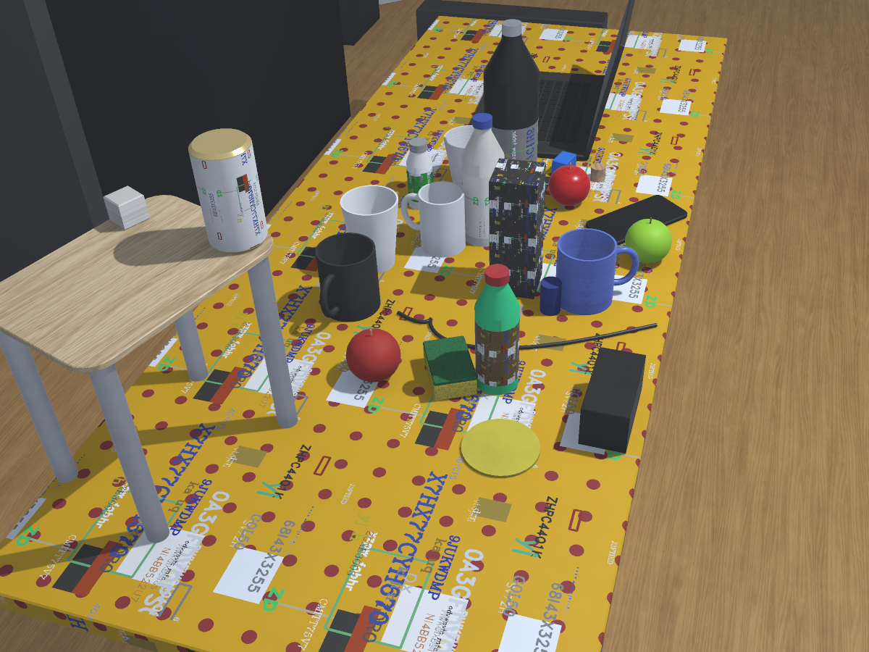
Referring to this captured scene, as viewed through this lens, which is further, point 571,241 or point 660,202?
point 660,202

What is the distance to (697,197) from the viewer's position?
3.00 meters

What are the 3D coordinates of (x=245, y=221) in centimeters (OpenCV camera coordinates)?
(-20.3, -11.3, 102.7)

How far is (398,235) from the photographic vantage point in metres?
1.57

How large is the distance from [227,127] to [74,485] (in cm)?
170.3

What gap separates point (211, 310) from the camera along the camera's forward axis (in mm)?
1426

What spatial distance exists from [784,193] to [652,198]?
157.9cm

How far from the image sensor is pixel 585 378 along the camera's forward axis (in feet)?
4.18

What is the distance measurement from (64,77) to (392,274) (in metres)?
1.09

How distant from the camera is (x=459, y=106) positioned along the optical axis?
1930 mm

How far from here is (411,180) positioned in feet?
5.23

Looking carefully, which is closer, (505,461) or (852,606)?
(505,461)

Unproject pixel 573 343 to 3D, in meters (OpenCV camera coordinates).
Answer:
(0.193, 0.025, 1.330)

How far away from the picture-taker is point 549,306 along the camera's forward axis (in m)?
1.37

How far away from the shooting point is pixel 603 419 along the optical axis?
3.741ft

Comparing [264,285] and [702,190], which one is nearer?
[264,285]

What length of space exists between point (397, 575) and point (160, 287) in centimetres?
40.0
